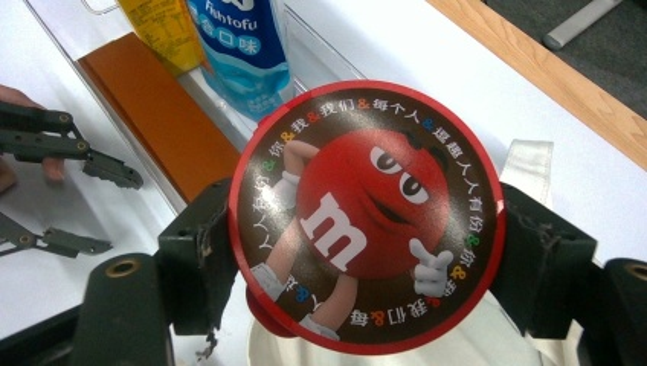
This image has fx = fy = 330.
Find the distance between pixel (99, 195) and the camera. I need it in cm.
27.7 cm.
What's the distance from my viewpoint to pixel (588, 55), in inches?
46.9 in.
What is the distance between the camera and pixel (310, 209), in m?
0.080 m.
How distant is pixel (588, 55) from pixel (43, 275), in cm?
159.5 cm.
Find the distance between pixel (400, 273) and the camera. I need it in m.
0.077 m.
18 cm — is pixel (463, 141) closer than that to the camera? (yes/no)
Yes.
